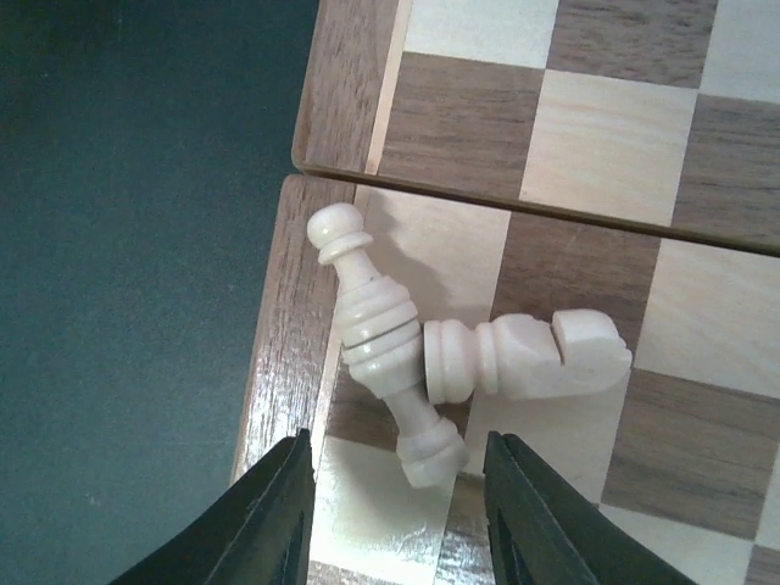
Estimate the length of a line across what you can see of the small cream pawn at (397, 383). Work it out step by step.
Real span ≈ 6.0 cm
Edge pixels: (333, 204), (433, 484)
Apparent span = √((433 − 333)² + (484 − 204)²) = 297 px
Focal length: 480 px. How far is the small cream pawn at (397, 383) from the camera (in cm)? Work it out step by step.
Depth = focal length × real span ÷ apparent span = 480 × 6.0 ÷ 297 = 9.7 cm
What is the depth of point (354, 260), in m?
0.10
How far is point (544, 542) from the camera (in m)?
0.06
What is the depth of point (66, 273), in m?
0.15
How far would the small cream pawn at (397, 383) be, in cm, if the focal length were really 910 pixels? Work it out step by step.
Depth = focal length × real span ÷ apparent span = 910 × 6.0 ÷ 297 = 18.4 cm
